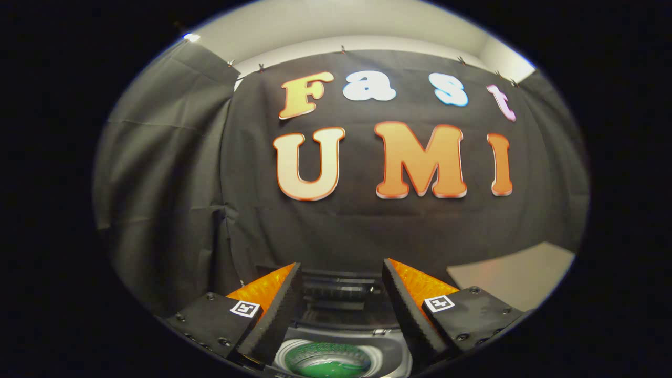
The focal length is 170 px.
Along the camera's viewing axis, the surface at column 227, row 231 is 700 mm out.
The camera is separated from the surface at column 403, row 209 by 578 mm.
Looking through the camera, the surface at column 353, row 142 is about 623 mm away.
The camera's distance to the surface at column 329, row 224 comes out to 634 mm.
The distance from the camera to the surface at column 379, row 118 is 604 mm.
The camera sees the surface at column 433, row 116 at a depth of 554 mm.
